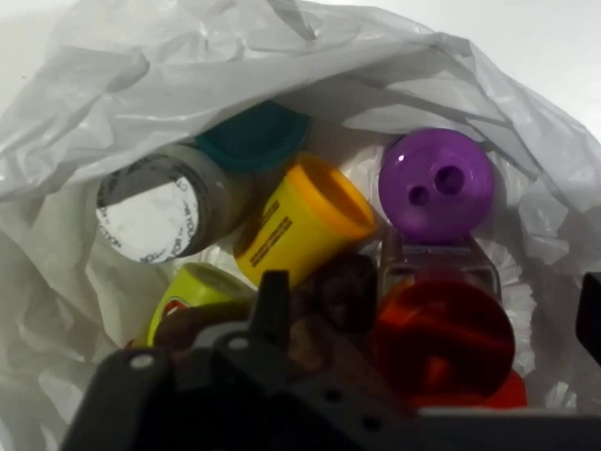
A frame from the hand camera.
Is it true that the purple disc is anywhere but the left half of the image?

yes

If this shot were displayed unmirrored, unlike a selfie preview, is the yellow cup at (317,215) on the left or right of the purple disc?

left

